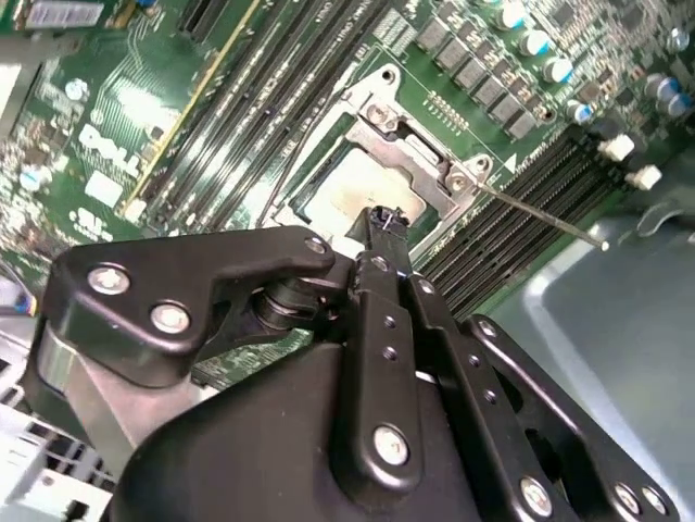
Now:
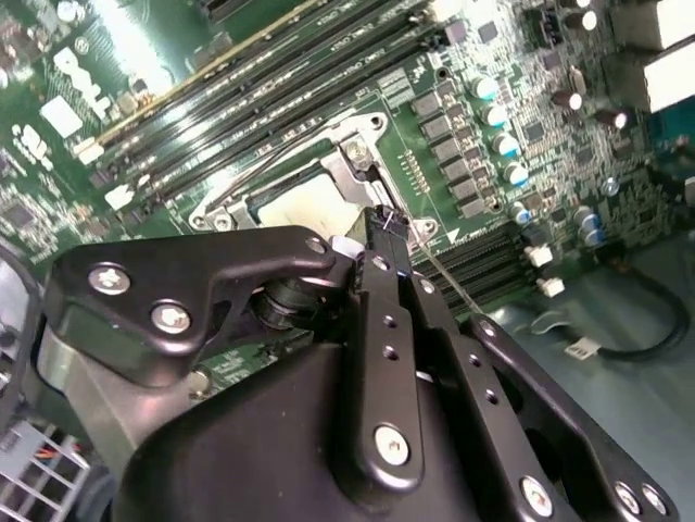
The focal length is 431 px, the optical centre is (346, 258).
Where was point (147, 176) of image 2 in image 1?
[192, 215]
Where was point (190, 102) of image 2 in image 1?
[206, 130]
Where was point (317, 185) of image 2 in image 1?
[351, 162]
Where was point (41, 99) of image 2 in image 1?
[82, 180]
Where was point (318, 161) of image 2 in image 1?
[344, 138]
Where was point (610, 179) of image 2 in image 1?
[675, 32]
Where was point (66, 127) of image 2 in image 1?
[111, 197]
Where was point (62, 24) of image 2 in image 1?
[75, 104]
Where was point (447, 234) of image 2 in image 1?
[505, 164]
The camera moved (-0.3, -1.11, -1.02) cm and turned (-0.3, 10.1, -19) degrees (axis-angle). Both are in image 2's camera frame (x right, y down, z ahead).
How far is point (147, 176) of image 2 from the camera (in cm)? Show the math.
Same point in image 1: (192, 215)
Lens distortion: small
Without the rotation = (192, 215) rotated by (0.3, -10.1, 19) degrees = (126, 144)
Disparity in y = 144 - 176 = -32 px
Pixels from centre = 144 - 258 = -114 px
Depth = (focal length * move down - pixels from centre * move ahead) / disparity = (431 * (-1.11) - (-114) * (-1.02)) / (-32) = (-478.41 - 116.28) / (-32) = -594.69 / (-32) = 18.6 cm
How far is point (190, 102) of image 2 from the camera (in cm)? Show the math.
Same point in image 1: (206, 130)
Lens distortion: small
Without the rotation = (206, 130) rotated by (0.3, -10.1, 19) degrees = (172, 65)
Disparity in y = 65 - 102 = -37 px
Pixels from centre = 65 - 258 = -193 px
Depth = (focal length * move down - pixels from centre * move ahead) / disparity = (431 * (-1.11) - (-193) * (-1.02)) / (-37) = (-478.41 - 196.86) / (-37) = -675.27 / (-37) = 18.3 cm
